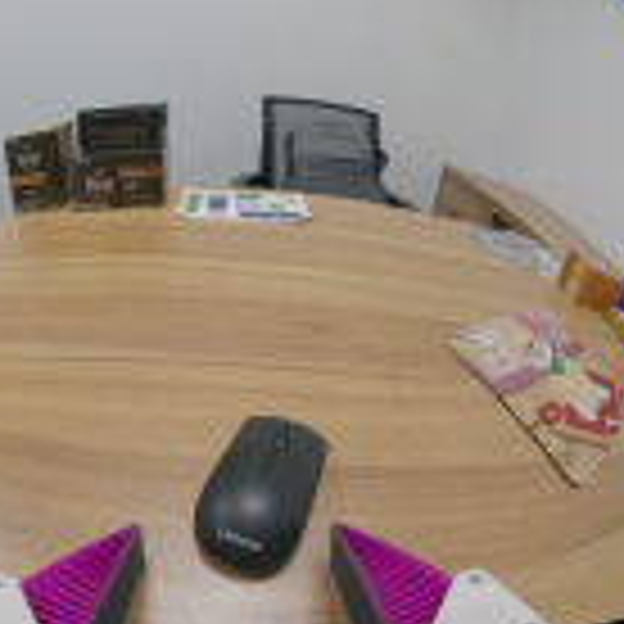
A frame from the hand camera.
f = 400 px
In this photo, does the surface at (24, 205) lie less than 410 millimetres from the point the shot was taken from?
no

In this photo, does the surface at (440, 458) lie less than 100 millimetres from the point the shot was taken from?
no

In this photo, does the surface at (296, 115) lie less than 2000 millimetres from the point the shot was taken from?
yes

